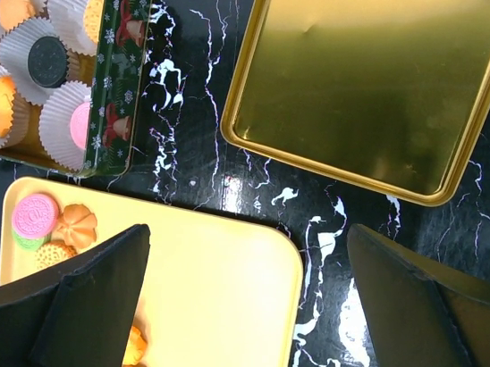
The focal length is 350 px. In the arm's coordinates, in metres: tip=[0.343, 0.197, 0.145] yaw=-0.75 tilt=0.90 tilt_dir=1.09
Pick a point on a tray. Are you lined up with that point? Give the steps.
Tray: at (221, 309)
Going straight down, the gripper lands at: (302, 210)
Gap right in the picture ≈ -0.069 m
Gap up in the picture ≈ -0.086 m
Picture right, in the arm's axes = (cos(yaw), sin(yaw)) = (cos(-0.75), sin(-0.75)) = (0.732, -0.682)
Picture up, in the arm's axes = (-sin(yaw), cos(yaw)) = (0.682, 0.732)
Move = gap right · picture right + gap up · picture up = -0.069 · (0.732, -0.682) + (-0.086) · (0.682, 0.732) = (-0.109, -0.016) m
Goal = tip + move = (0.343, 0.197) + (-0.109, -0.016) = (0.234, 0.181) m
Distance to move = √((-0.109)² + (-0.016)²) = 0.110 m
Lined up (within 0.02 m)? 0.110 ≥ 0.02, so no
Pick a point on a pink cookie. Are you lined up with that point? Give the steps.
Pink cookie: at (35, 212)
Going straight down, the gripper lands at: (302, 210)
Gap right in the picture ≈ -0.255 m
Gap up in the picture ≈ -0.007 m
Picture right, in the arm's axes = (cos(yaw), sin(yaw)) = (cos(-0.75), sin(-0.75)) = (0.732, -0.682)
Picture up, in the arm's axes = (-sin(yaw), cos(yaw)) = (0.682, 0.732)
Move = gap right · picture right + gap up · picture up = -0.255 · (0.732, -0.682) + (-0.007) · (0.682, 0.732) = (-0.191, 0.169) m
Goal = tip + move = (0.343, 0.197) + (-0.191, 0.169) = (0.152, 0.366) m
Distance to move = √((-0.191)² + 0.169²) = 0.255 m
Lined up (within 0.02 m)? 0.255 ≥ 0.02, so no
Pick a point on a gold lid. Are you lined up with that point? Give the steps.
Gold lid: at (373, 77)
Going straight down, the gripper lands at: (302, 210)
Gap right in the picture ≈ 0.054 m
Gap up in the picture ≈ 0.098 m
Picture right, in the arm's axes = (cos(yaw), sin(yaw)) = (cos(-0.75), sin(-0.75)) = (0.732, -0.682)
Picture up, in the arm's axes = (-sin(yaw), cos(yaw)) = (0.682, 0.732)
Move = gap right · picture right + gap up · picture up = 0.054 · (0.732, -0.682) + 0.098 · (0.682, 0.732) = (0.106, 0.035) m
Goal = tip + move = (0.343, 0.197) + (0.106, 0.035) = (0.449, 0.232) m
Distance to move = √(0.106² + 0.035²) = 0.112 m
Lined up (within 0.02 m)? 0.112 ≥ 0.02, so no
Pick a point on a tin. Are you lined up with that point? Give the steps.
Tin: at (118, 86)
Going straight down, the gripper lands at: (302, 210)
Gap right in the picture ≈ -0.142 m
Gap up in the picture ≈ 0.101 m
Picture right, in the arm's axes = (cos(yaw), sin(yaw)) = (cos(-0.75), sin(-0.75)) = (0.732, -0.682)
Picture up, in the arm's axes = (-sin(yaw), cos(yaw)) = (0.682, 0.732)
Move = gap right · picture right + gap up · picture up = -0.142 · (0.732, -0.682) + 0.101 · (0.682, 0.732) = (-0.035, 0.171) m
Goal = tip + move = (0.343, 0.197) + (-0.035, 0.171) = (0.308, 0.368) m
Distance to move = √((-0.035)² + 0.171²) = 0.175 m
Lined up (within 0.02 m)? 0.175 ≥ 0.02, so no
